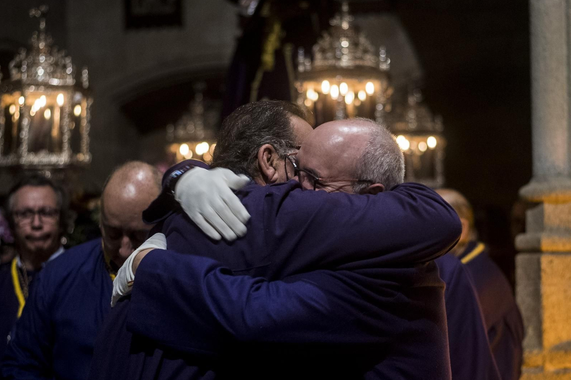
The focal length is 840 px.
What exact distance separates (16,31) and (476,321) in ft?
25.1

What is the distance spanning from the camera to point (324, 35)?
6839mm

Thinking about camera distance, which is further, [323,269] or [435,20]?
[435,20]

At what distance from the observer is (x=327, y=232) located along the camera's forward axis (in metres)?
1.92

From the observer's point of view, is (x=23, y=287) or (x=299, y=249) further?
(x=23, y=287)

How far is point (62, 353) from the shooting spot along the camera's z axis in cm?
296

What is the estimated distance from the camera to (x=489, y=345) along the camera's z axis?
2996 millimetres

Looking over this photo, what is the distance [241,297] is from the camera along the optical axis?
6.03ft

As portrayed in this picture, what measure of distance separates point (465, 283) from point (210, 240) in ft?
4.35

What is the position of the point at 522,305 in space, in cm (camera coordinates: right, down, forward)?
(120, 58, 421)

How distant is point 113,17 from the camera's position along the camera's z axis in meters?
10.8

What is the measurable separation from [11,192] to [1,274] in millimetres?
427

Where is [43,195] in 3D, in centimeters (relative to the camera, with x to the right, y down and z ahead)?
(-115, 3, 407)

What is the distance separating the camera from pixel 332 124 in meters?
2.15

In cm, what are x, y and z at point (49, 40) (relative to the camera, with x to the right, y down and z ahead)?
(-189, -119, 687)

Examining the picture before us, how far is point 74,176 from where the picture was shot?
23.3ft

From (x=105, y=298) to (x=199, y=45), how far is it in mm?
7854

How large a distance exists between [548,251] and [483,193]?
5822 millimetres

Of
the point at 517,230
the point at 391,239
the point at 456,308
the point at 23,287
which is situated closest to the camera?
the point at 391,239

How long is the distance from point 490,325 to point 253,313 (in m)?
2.34

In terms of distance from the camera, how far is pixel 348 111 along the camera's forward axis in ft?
22.6

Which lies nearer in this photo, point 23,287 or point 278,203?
point 278,203

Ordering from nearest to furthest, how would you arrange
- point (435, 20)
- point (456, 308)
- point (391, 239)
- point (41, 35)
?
point (391, 239)
point (456, 308)
point (41, 35)
point (435, 20)
